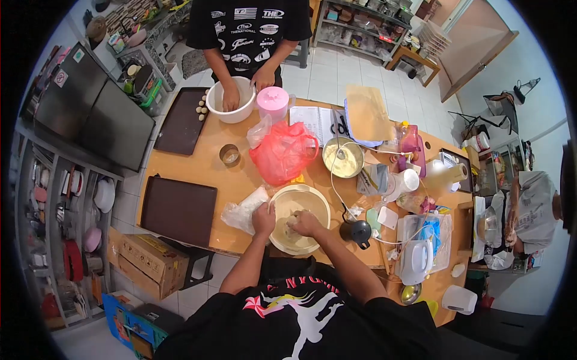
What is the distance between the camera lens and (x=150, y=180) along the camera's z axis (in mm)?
668

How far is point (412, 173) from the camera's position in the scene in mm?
636

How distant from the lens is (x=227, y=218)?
61.3 centimetres

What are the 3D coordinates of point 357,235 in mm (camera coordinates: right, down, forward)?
(226, 169, 601)

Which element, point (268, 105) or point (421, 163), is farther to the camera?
point (421, 163)

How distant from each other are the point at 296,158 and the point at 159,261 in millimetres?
764

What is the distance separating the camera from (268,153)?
64.8 centimetres

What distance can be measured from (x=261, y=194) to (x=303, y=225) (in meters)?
0.203

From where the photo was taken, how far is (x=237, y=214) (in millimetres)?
616

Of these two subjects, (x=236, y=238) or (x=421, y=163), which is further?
(x=421, y=163)

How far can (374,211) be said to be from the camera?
71.7cm

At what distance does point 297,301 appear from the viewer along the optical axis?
31.8 cm

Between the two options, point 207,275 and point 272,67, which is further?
point 207,275

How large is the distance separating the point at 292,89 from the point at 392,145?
1.326 metres

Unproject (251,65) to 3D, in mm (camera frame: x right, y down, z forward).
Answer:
(-170, -504, 634)

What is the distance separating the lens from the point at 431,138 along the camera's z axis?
0.855 meters

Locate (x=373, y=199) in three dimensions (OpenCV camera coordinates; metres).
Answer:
(0.347, 0.055, 0.740)

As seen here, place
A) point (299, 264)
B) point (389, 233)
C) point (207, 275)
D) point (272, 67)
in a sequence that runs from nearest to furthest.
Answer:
point (299, 264) → point (272, 67) → point (389, 233) → point (207, 275)

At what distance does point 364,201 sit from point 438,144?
0.675 meters

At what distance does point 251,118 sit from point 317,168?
36.4cm

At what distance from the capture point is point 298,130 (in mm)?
722

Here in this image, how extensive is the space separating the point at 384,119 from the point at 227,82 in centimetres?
70.5

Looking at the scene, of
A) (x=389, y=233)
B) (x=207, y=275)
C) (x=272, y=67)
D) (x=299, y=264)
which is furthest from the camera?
(x=207, y=275)
